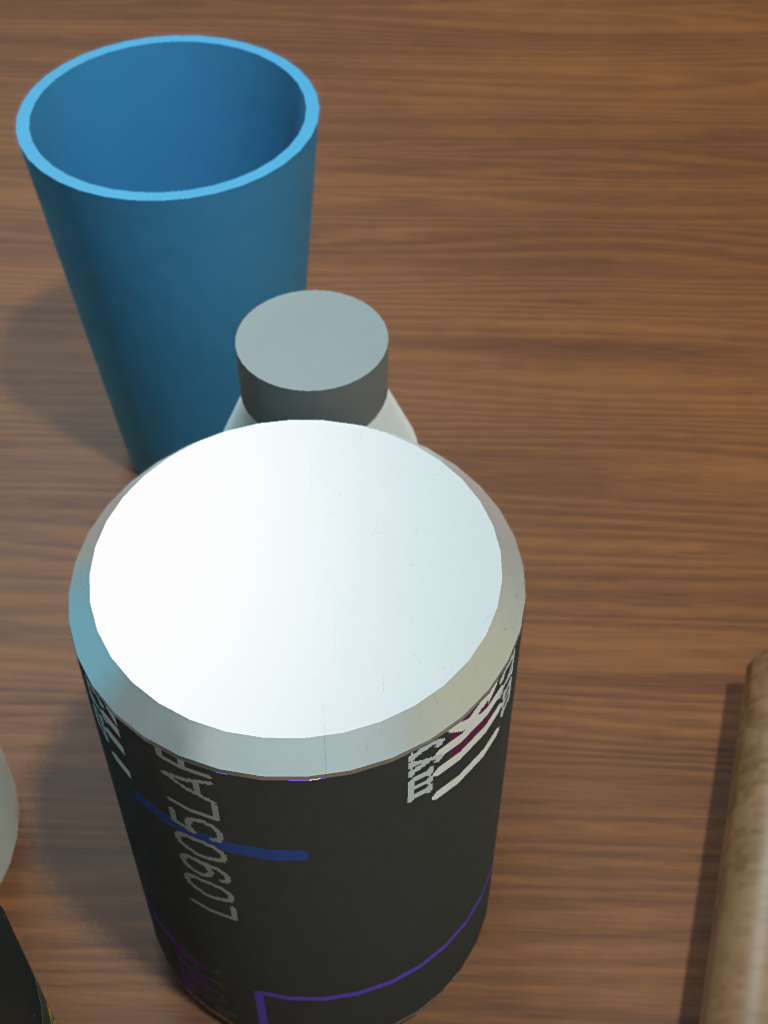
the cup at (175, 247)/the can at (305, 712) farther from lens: cup
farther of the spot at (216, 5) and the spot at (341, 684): spot at (216, 5)
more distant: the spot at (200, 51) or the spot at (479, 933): spot at (200, 51)
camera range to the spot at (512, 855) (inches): 12.0
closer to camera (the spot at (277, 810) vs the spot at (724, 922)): spot at (277, 810)
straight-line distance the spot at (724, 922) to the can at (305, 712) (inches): 4.8
